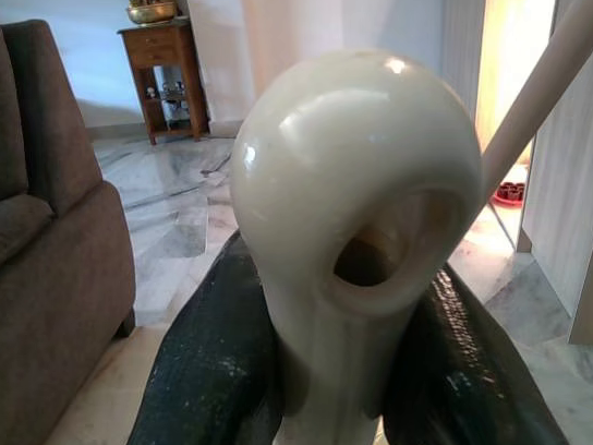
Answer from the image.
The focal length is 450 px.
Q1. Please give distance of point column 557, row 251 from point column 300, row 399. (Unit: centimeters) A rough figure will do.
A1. I'd say 119 centimeters.

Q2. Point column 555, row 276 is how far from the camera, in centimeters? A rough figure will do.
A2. 110 centimeters, roughly.

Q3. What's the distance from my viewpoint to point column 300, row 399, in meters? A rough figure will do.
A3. 0.07 meters or so.

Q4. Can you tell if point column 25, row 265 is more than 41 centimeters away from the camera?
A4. Yes.

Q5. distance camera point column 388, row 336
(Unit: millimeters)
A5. 63 millimeters.

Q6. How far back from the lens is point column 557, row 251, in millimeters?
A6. The depth is 1079 millimeters.

